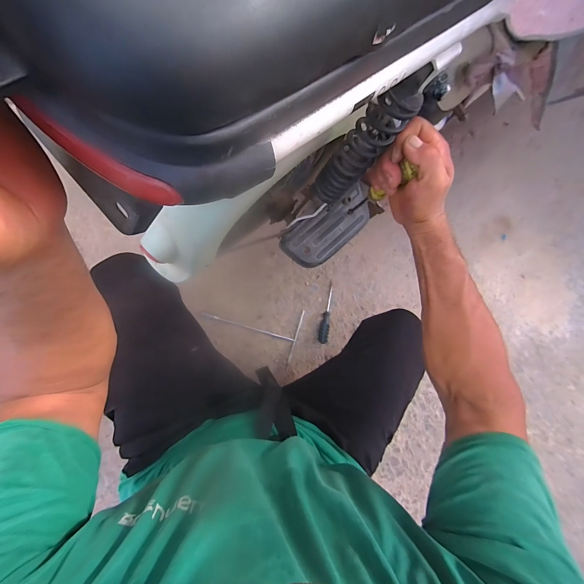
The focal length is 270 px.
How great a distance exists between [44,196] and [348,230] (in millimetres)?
431

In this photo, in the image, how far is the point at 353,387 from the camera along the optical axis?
54.8 cm

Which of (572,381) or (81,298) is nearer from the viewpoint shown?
(81,298)

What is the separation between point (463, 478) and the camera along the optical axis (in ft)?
0.822

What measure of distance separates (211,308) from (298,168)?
1.706ft

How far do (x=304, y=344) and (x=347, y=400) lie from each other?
0.308 m

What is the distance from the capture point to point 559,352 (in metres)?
0.964

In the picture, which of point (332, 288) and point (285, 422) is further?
point (332, 288)

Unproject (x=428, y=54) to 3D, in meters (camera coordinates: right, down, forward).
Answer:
(0.096, -0.166, 0.191)

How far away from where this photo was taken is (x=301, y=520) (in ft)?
0.761

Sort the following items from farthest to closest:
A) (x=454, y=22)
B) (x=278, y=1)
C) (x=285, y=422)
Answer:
1. (x=285, y=422)
2. (x=454, y=22)
3. (x=278, y=1)

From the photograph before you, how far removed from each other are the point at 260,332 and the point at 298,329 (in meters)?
0.114

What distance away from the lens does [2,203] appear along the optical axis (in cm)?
11.4

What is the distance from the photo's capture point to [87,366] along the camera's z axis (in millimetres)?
271

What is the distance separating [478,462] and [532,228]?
3.280ft

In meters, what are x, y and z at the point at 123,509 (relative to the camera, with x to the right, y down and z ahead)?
(-0.146, 0.188, 0.234)

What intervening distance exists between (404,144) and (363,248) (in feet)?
1.983

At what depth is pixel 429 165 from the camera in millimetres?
283

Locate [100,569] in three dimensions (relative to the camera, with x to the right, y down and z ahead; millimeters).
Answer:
(-127, 183, 178)

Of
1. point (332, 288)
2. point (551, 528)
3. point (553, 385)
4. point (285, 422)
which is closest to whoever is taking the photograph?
point (551, 528)

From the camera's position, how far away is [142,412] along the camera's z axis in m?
0.444

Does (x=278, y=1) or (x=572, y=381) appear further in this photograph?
(x=572, y=381)

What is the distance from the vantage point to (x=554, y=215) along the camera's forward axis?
90.2 centimetres
